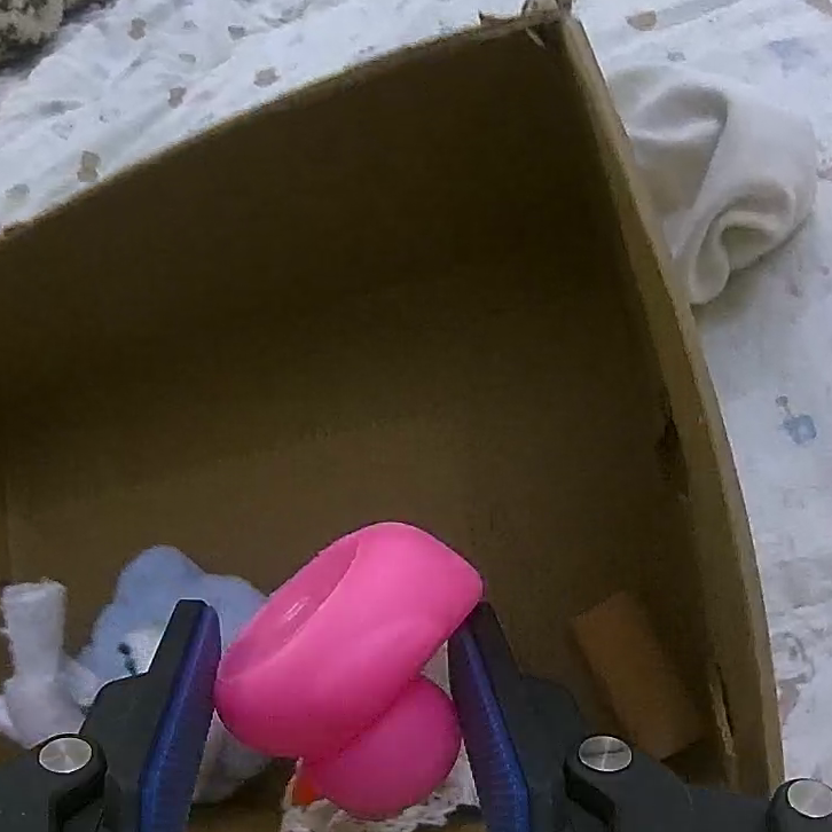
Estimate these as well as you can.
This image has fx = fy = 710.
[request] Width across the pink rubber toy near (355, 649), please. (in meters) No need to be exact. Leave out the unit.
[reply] 0.04
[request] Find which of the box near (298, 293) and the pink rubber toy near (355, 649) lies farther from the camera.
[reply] box
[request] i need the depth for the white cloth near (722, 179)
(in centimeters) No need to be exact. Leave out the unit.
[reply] 20
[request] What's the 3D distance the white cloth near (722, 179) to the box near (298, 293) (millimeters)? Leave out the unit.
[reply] 153
